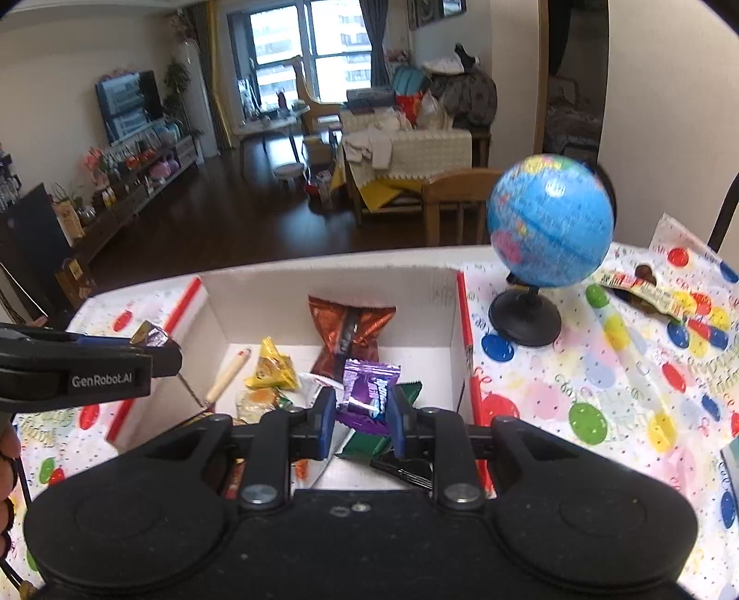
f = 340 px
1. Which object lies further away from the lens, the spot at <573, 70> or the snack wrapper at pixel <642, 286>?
the spot at <573, 70>
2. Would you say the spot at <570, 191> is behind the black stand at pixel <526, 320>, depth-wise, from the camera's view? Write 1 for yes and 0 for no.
0
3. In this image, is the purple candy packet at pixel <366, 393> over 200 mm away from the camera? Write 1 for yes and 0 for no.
0
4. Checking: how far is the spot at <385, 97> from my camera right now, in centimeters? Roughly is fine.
approx. 237 cm
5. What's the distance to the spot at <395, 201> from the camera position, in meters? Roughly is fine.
approx. 2.02 m
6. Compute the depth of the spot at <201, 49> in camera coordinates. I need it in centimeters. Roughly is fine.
approx. 314 cm
